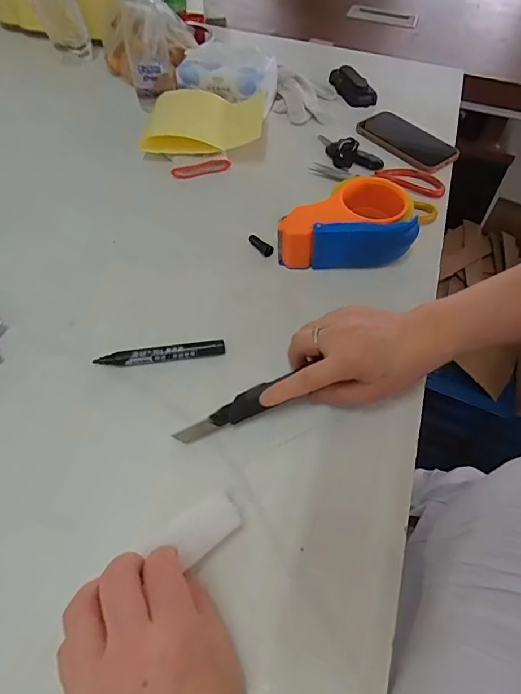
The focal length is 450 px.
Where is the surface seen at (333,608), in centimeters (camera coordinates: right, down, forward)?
(5.4, 18.2, 32.7)

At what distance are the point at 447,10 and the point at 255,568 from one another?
4.129 ft

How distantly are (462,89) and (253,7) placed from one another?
1.710 ft

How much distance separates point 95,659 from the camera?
249mm

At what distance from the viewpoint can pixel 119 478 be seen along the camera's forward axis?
0.407m

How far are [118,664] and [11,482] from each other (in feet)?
0.676

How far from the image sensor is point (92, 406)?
0.427m

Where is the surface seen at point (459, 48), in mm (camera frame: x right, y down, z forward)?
(447, -669, 913)

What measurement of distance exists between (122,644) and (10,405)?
251 mm

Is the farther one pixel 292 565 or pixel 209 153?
pixel 209 153

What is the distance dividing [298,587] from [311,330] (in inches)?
7.62

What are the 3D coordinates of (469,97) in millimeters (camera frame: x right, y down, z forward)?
(424, -506, 831)

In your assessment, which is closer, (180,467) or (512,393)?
(180,467)

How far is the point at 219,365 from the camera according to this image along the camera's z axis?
44.2 cm

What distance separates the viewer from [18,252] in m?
0.652

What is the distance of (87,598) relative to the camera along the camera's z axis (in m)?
0.268

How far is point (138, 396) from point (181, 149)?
34.5 centimetres

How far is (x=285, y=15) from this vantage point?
3.162 feet

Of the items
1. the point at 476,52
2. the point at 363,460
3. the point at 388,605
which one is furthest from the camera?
the point at 476,52

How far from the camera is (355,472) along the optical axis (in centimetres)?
37.2

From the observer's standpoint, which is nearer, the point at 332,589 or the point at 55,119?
the point at 332,589

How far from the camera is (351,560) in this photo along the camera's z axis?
342 mm

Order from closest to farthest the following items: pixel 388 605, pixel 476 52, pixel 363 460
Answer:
pixel 388 605, pixel 363 460, pixel 476 52
